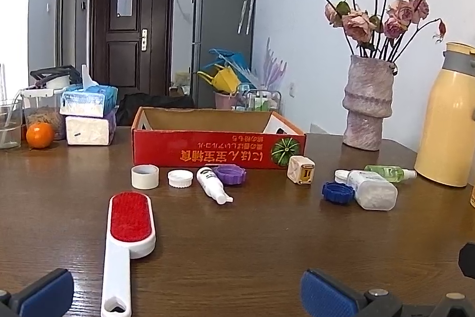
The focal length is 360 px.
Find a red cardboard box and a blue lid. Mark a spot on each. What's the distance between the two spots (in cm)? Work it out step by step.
Red cardboard box: at (167, 137), depth ≈ 63.2 cm
Blue lid: at (337, 193), depth ≈ 53.2 cm
Offset in the image plane ≈ 29.0 cm
Depth offset = 63.2 − 53.2 = 10.0 cm
Distance = √(offset in the image plane² + depth offset²) = √(29.0² + 10.0²) = 30.7 cm
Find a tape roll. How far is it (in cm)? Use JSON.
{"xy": [143, 174], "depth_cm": 58.4}
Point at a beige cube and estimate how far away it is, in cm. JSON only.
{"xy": [300, 165], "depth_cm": 59.4}
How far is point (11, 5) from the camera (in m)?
2.45
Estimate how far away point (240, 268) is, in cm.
37.8
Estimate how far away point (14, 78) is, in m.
2.69
